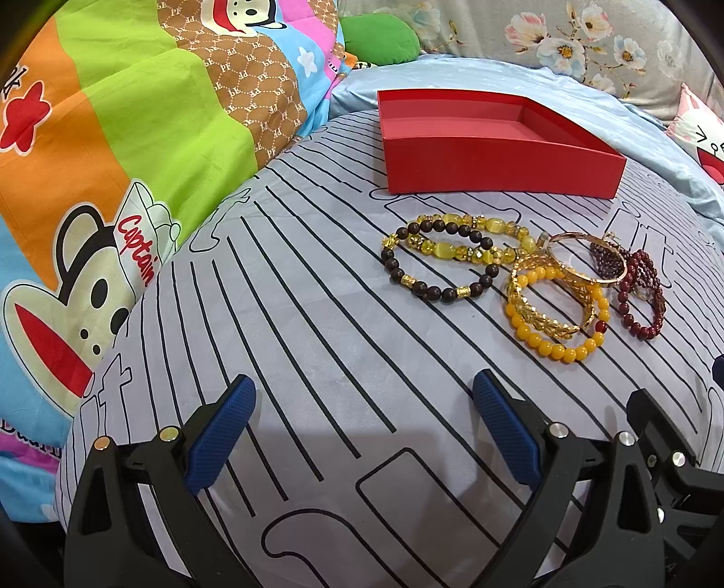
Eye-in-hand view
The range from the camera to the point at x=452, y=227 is 169 millimetres.
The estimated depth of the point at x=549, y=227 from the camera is 170 millimetres.
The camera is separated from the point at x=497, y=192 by 204 millimetres.
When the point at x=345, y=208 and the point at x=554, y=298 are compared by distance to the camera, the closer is the point at x=554, y=298.
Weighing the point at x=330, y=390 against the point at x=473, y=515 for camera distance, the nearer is the point at x=473, y=515.
